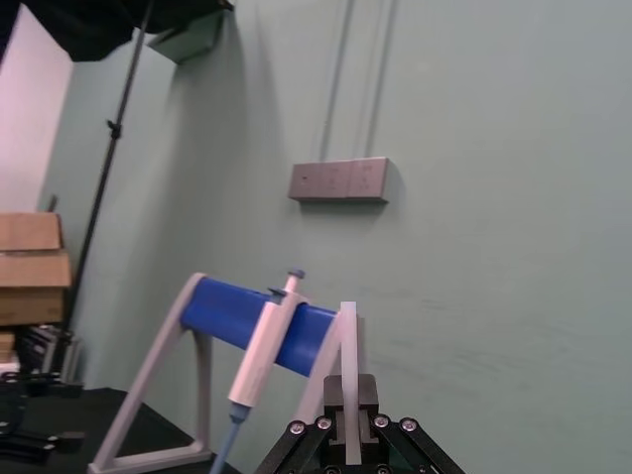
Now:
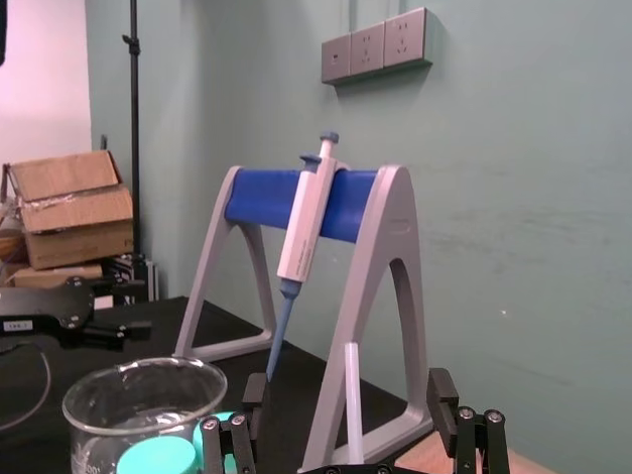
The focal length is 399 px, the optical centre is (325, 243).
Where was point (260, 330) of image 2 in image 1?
[191, 439]
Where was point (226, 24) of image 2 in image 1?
[207, 126]
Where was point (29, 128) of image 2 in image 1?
out of view
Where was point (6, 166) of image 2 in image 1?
out of view
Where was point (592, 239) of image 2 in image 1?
[513, 382]
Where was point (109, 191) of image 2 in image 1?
[47, 255]
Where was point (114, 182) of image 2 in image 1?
[55, 246]
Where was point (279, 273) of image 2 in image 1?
[231, 397]
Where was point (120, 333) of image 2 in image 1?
[49, 444]
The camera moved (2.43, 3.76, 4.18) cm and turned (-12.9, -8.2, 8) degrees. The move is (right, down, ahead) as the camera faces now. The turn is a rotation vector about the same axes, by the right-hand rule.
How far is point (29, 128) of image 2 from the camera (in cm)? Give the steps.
Match in image 1: out of view, so can't triangulate
Depth by eye: about 214.6 cm
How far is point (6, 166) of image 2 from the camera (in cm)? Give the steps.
Match in image 1: out of view, so can't triangulate
Depth by eye: about 154.8 cm
